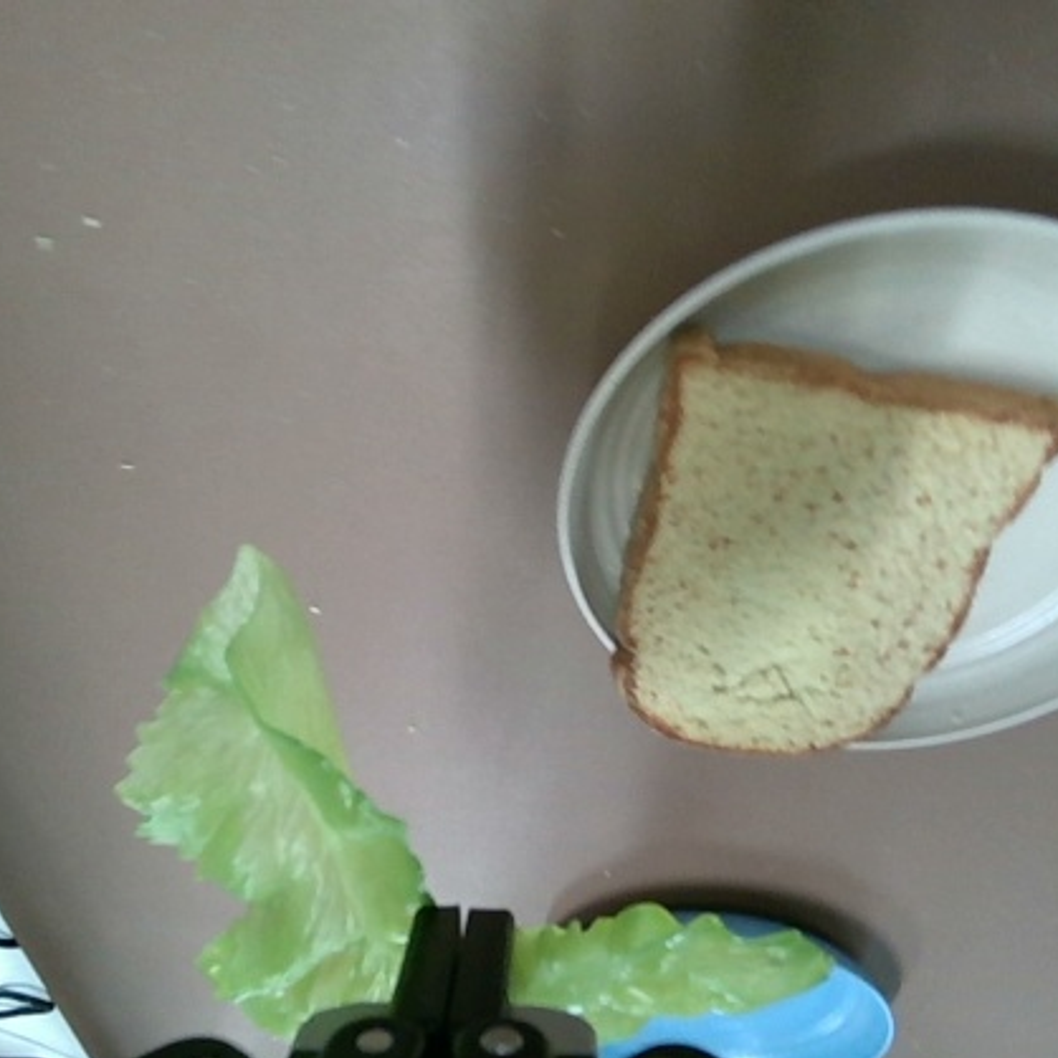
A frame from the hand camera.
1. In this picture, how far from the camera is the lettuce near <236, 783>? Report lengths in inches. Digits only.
6.6
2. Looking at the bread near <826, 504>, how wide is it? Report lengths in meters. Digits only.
0.105
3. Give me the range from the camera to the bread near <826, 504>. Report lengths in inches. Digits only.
11.2
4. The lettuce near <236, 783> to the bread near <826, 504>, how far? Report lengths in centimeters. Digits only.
18.9
